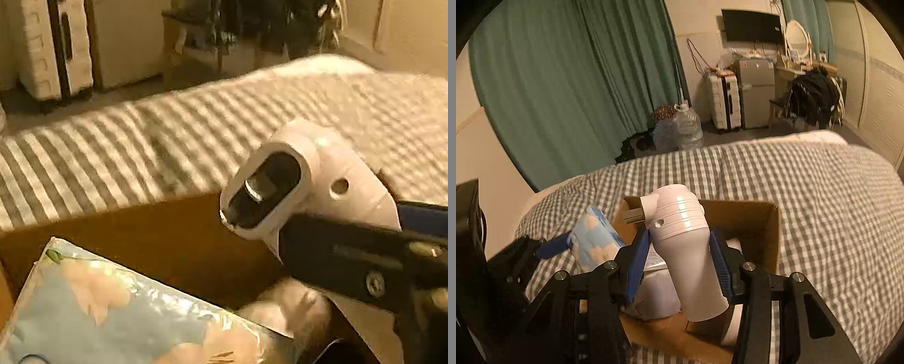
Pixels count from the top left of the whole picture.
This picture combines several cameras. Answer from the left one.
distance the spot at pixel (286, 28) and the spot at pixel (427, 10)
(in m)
1.491 m
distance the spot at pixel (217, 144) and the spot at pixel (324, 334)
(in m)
0.210 m
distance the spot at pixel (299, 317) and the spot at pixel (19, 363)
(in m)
0.183 m
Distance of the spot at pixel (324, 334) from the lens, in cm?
23.6 cm
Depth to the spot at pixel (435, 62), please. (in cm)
234.3 cm
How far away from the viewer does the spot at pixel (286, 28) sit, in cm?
137.1 cm
